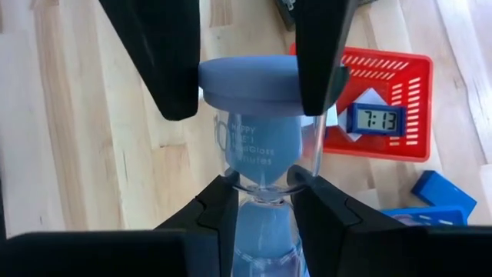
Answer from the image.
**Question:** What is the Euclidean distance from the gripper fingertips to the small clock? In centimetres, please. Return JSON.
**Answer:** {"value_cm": 22.4}

